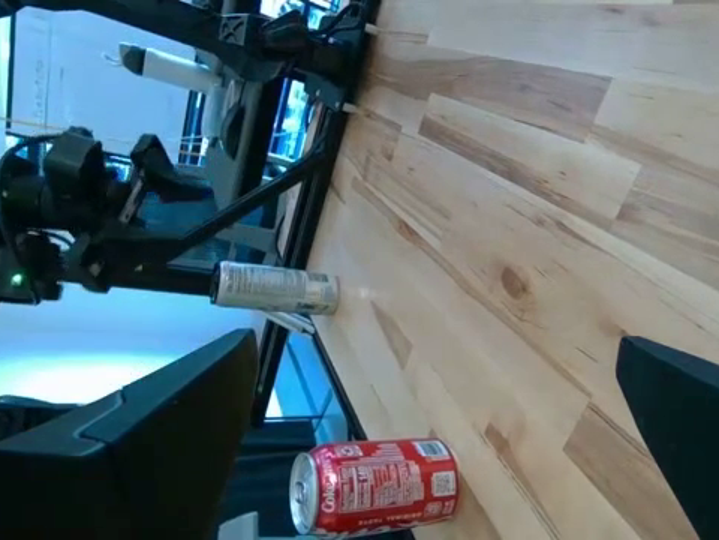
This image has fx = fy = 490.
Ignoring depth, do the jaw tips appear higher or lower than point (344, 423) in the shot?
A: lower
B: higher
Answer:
B
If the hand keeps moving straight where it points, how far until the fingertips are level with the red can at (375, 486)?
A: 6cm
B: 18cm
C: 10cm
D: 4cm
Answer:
B
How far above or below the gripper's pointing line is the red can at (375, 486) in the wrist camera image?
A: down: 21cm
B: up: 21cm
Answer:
A
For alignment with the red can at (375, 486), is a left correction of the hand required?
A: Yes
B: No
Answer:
A
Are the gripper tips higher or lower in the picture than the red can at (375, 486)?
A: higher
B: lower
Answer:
A
